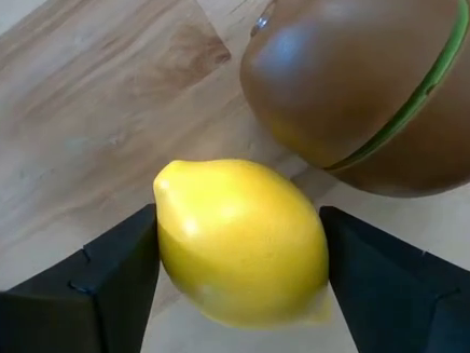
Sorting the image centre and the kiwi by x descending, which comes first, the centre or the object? the object
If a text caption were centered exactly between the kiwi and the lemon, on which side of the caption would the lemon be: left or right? left
